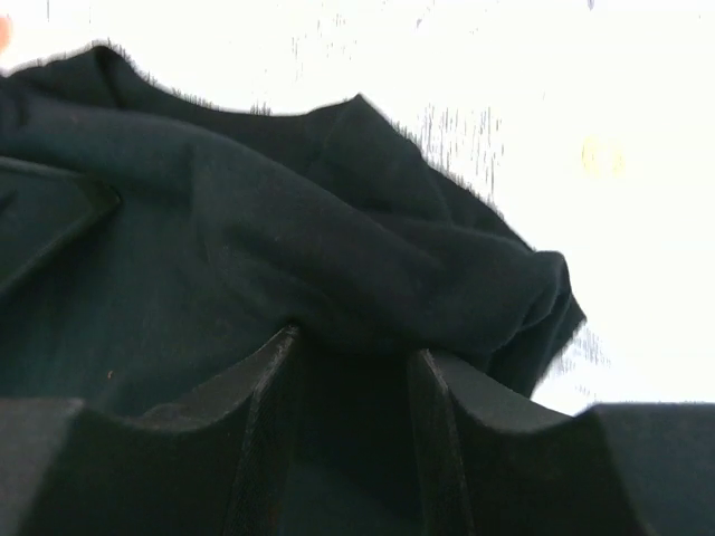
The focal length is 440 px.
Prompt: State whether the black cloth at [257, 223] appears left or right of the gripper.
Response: left

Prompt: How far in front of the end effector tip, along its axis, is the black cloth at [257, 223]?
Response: roughly 2.7 cm

